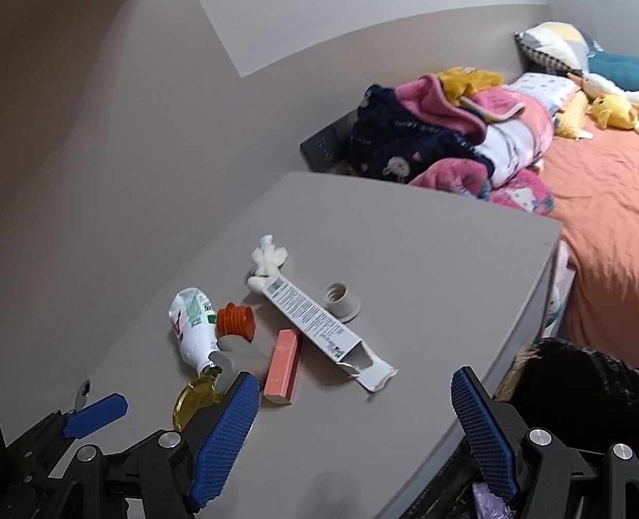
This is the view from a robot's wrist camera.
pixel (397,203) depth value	38.5 centimetres
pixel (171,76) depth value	41.5 centimetres
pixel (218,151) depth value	51.3 centimetres
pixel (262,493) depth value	19.4 centimetres
